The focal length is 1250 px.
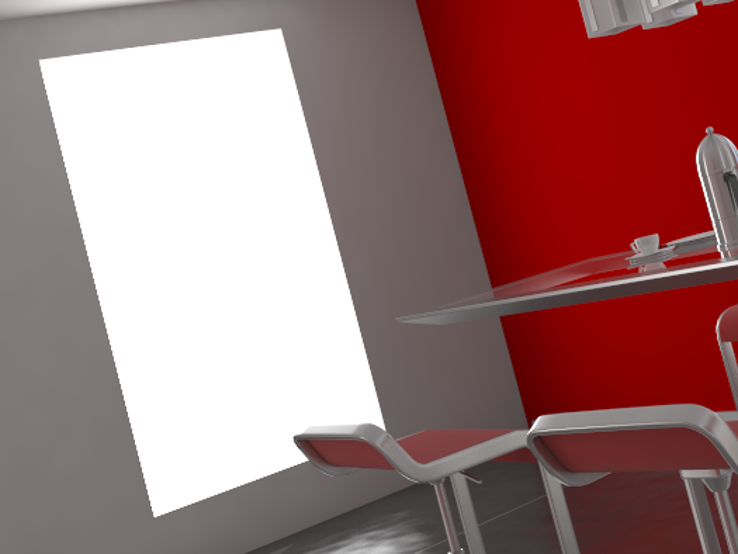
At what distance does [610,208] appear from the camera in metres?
5.96

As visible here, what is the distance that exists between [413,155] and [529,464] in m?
1.72

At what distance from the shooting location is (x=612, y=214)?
19.6ft

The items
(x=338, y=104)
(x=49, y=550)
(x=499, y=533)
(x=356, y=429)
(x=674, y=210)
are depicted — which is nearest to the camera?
(x=356, y=429)

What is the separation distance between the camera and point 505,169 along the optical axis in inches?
256

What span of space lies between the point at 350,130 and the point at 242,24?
2.56 feet

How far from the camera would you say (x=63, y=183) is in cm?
552

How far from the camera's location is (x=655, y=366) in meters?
5.97

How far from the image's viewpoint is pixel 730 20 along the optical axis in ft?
17.0

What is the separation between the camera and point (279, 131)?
21.3ft

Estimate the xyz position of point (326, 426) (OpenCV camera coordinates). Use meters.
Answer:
(-0.09, 0.33, 2.80)

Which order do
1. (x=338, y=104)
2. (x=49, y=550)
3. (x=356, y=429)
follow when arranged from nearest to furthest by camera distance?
(x=356, y=429) < (x=49, y=550) < (x=338, y=104)

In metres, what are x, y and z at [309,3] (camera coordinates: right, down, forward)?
(-0.31, -1.41, 6.38)

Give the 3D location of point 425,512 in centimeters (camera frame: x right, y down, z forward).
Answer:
(25, 105, 567)

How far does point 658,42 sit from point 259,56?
6.93 feet

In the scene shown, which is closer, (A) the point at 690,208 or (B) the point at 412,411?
(A) the point at 690,208

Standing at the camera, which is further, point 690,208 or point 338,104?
point 338,104

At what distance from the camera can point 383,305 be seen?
639cm

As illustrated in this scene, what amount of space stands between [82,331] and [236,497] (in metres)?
1.06

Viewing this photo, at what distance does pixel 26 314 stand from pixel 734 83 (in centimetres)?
317

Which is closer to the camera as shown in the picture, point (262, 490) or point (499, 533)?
point (499, 533)

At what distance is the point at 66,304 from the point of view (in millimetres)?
5466

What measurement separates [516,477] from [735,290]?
4.38 feet
